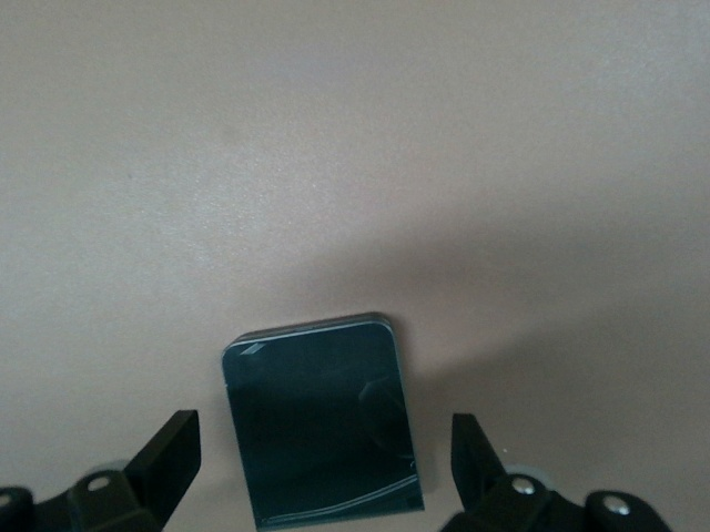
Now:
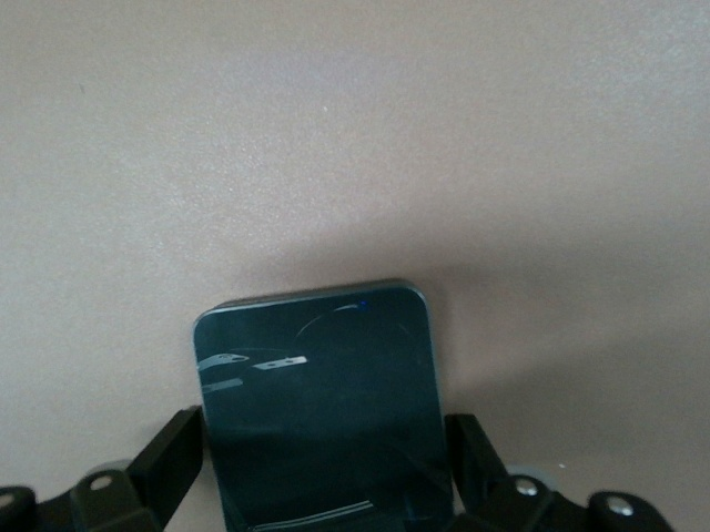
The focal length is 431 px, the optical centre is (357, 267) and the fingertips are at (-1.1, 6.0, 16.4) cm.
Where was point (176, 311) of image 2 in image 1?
[206, 342]
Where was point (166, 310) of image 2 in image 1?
[198, 341]
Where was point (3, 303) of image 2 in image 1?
[74, 339]
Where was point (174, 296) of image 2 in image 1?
[204, 330]
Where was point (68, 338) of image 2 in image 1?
[124, 364]
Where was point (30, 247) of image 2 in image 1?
[93, 297]
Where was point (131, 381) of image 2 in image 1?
[174, 396]
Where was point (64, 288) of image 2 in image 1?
[120, 327]
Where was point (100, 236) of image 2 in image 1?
[146, 286]
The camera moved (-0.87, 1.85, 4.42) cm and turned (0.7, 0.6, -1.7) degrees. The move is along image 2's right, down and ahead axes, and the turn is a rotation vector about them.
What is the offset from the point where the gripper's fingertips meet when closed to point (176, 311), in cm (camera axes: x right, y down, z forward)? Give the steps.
Same point in image 1: (206, 342)
Lens distortion: small
Corrected for the turn = (206, 342) rotated by (-0.7, -0.6, 1.7) degrees = (198, 343)
Disparity in y = 343 − 311 = 32 px
Pixels from centre = 343 − 267 = 76 px
Depth = (focal length × move down − pixels from centre × move ahead) / disparity = (431 × 1.85 − 76 × 4.42) / 32 = (797.35 − 335.92) / 32 = 461.43 / 32 = 14.4 cm
Right of the camera = (x − centre x) × depth / focal length = (176 − 357) × 14.4 / 431 = -6.0 cm
Down from the camera = (y − centre y) × depth / focal length = (311 − 267) × 14.4 / 431 = 1.5 cm
Offset = (right, down, depth) − fingertips = (-6.0, 1.5, 14.4) − (-1.1, 6.0, 16.4) = (-4.9, -4.5, -2.0) cm
Would closing now pinch that exact spot? no
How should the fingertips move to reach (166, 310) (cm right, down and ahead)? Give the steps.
Same point in image 1: (198, 341)
Lens distortion: small
Corrected for the turn = (198, 341) rotated by (-0.7, -0.6, 1.7) degrees = (190, 342)
Disparity in y = 342 − 310 = 32 px
Pixels from centre = 342 − 267 = 75 px
Depth = (focal length × move down − pixels from centre × move ahead) / disparity = (431 × 1.85 − 75 × 4.42) / 32 = (797.35 − 331.5) / 32 = 465.85 / 32 = 14.6 cm
Right of the camera = (x − centre x) × depth / focal length = (166 − 357) × 14.6 / 431 = -6.5 cm
Down from the camera = (y − centre y) × depth / focal length = (310 − 267) × 14.6 / 431 = 1.5 cm
Offset = (right, down, depth) − fingertips = (-6.5, 1.5, 14.6) − (-1.1, 6.0, 16.4) = (-5.4, -4.5, -1.8) cm
Would closing now pinch that exact spot? no
